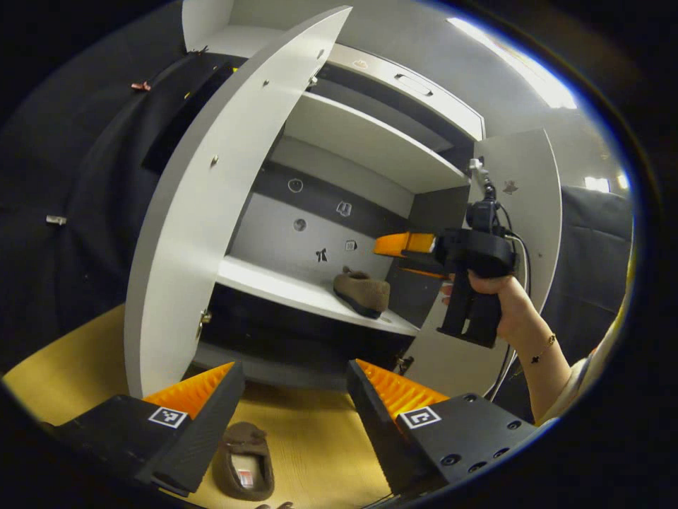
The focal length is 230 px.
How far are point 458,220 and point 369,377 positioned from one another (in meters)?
0.532

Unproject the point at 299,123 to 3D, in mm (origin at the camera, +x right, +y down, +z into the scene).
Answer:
(-85, -393, 497)

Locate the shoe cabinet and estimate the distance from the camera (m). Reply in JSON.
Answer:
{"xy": [340, 141], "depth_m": 0.556}

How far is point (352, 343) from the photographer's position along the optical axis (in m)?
0.690

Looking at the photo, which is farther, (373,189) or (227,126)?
(373,189)

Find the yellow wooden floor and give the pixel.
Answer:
(311,438)

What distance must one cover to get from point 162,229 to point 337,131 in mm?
540

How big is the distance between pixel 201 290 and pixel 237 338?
0.937 ft

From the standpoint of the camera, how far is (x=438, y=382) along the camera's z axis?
1.151 feet

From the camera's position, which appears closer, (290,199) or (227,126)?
(227,126)

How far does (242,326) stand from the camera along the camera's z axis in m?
0.555

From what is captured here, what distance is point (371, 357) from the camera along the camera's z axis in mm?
587

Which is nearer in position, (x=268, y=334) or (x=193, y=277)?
(x=193, y=277)

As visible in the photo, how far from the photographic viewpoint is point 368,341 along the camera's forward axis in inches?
25.13

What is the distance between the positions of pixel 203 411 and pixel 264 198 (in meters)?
0.603

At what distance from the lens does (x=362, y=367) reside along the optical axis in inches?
5.12

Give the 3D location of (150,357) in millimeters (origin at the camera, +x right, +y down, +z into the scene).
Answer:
(-160, 105, 126)

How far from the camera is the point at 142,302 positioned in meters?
0.104

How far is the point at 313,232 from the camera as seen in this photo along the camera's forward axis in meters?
0.650
